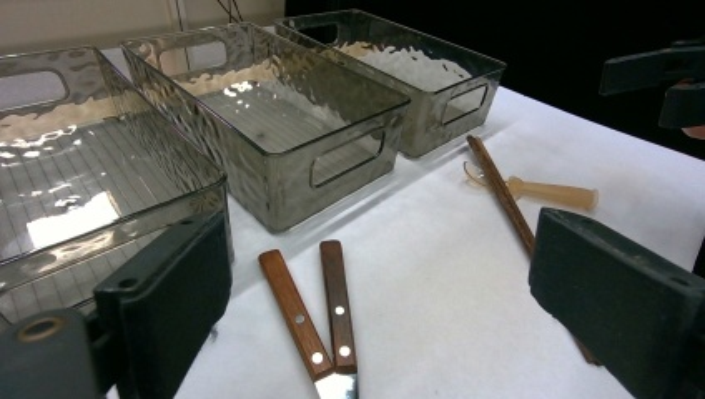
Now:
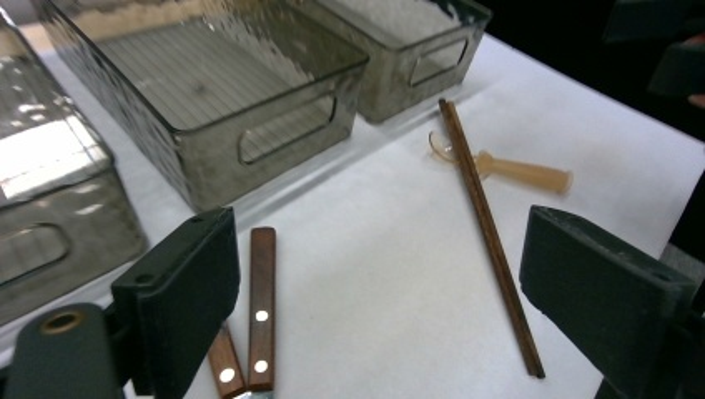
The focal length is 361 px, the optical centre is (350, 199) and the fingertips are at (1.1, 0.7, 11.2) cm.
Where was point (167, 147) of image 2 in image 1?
[253, 171]
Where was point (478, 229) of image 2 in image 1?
[518, 240]
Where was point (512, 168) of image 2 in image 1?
[541, 190]
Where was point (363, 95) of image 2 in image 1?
[403, 133]
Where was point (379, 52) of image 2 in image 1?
[417, 95]
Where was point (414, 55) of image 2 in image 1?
[445, 98]
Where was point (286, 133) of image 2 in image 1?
[345, 163]
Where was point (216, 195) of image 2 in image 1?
[290, 215]
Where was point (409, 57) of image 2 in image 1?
[441, 99]
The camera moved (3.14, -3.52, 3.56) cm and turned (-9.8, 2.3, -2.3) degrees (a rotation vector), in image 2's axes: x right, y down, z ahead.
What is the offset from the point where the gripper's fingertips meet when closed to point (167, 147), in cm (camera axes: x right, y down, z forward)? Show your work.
Match in image 1: (253, 171)
Lens distortion: small
With the camera's turn undone = (253, 171) rotated by (9.8, -2.3, 2.3) degrees = (237, 102)
Parallax in x = 237 - 167 = 70 px
Pixels from centre = 237 - 350 = -113 px
Depth = (focal length * move right - pixels from centre * move ahead) / parallax = (361 * 3.14 - (-113) * 3.56) / 70 = (1133.54 - (-402.28)) / 70 = 1535.82 / 70 = 21.9 cm
Right of the camera = (x - centre x) * depth / focal length = (167 - 350) * 21.9 / 361 = -11.1 cm
Down from the camera = (y - centre y) * depth / focal length = (147 - 199) * 21.9 / 361 = -3.2 cm
From the fingertips = (right, down, depth) - fingertips = (-11.1, -3.2, 21.9) - (1.1, 0.7, 11.2) = (-12.2, -3.9, 10.7) cm
Between the fingers? no
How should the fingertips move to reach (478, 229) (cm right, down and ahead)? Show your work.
Match in image 1: (518, 240)
Lens distortion: small
With the camera's turn undone = (518, 240) rotated by (9.8, -2.3, 2.3) degrees = (499, 184)
Parallax in y = 184 - 229 = -45 px
Pixels from centre = 184 - 199 = -15 px
Depth = (focal length * move down - pixels from centre * move ahead) / parallax = (361 * (-3.52) - (-15) * 3.56) / (-45) = (-1270.72 - (-53.4)) / (-45) = -1217.32 / (-45) = 27.1 cm
Right of the camera = (x - centre x) * depth / focal length = (478 - 350) * 27.1 / 361 = 9.6 cm
Down from the camera = (y - centre y) * depth / focal length = (229 - 199) * 27.1 / 361 = 2.3 cm
From the fingertips = (right, down, depth) - fingertips = (9.6, 2.3, 27.1) - (1.1, 0.7, 11.2) = (8.5, 1.6, 15.9) cm
Between the fingers? no
